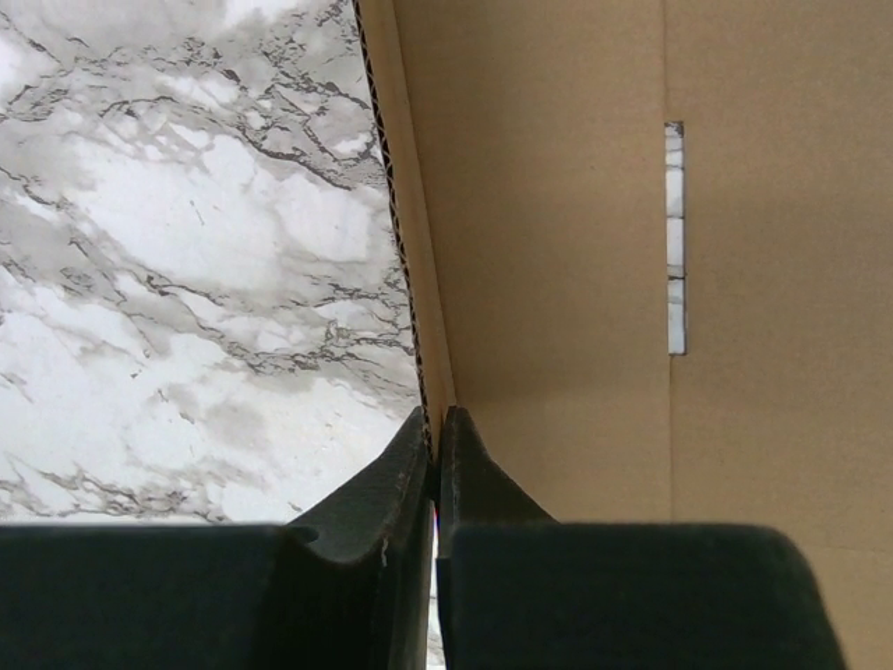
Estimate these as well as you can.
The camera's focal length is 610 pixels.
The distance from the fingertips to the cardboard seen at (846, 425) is 4.1 in.
